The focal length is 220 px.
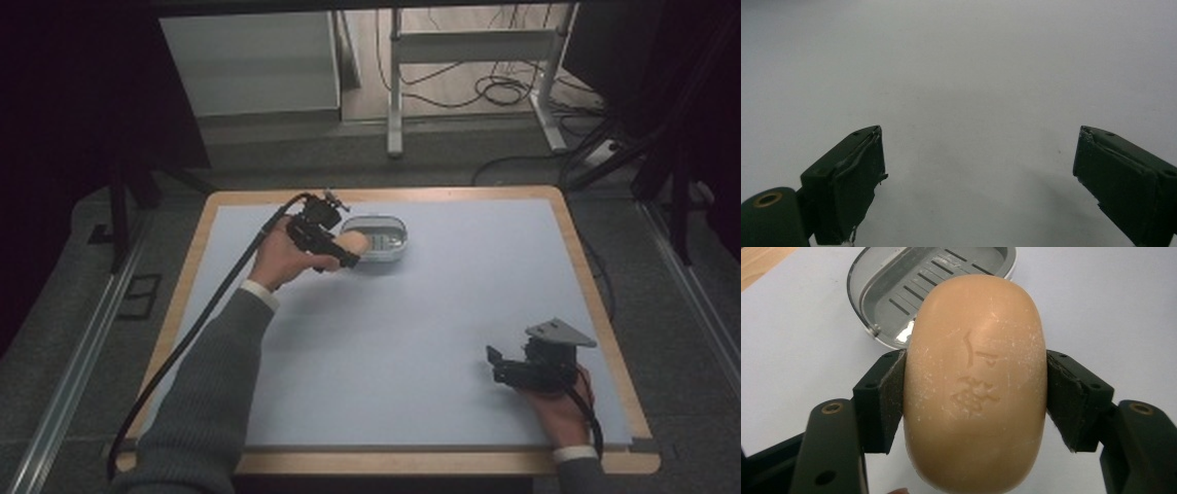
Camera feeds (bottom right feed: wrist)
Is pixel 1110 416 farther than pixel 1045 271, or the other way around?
pixel 1045 271

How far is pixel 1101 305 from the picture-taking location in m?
0.215

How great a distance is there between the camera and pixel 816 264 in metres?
0.218

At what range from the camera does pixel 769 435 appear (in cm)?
18.0

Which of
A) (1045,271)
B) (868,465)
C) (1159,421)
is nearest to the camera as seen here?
(1159,421)

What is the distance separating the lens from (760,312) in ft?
0.669

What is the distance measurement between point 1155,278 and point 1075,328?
0.343ft

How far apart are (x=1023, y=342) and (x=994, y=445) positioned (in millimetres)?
40

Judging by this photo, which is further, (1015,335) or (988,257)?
(988,257)

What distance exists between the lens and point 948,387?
0.263 feet

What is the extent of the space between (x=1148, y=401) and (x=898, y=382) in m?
0.226

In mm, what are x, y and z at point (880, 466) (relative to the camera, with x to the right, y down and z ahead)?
(-63, 78, 179)

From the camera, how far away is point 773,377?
0.191 metres

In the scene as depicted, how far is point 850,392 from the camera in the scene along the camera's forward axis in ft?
0.627

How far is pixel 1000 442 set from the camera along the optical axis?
0.079m

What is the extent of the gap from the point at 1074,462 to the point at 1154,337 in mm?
143

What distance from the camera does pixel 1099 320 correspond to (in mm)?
212

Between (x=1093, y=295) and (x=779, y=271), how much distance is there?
12.08 inches

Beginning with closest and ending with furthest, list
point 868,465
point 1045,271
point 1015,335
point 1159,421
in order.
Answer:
point 1159,421
point 1015,335
point 868,465
point 1045,271

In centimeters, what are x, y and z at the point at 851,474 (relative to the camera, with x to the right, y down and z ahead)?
(-2.4, 2.3, 4.9)

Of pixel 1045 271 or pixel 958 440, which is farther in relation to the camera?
pixel 1045 271

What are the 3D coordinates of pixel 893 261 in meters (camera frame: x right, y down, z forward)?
(-0.050, -0.085, 0.173)

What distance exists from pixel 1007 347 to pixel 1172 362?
0.721 feet
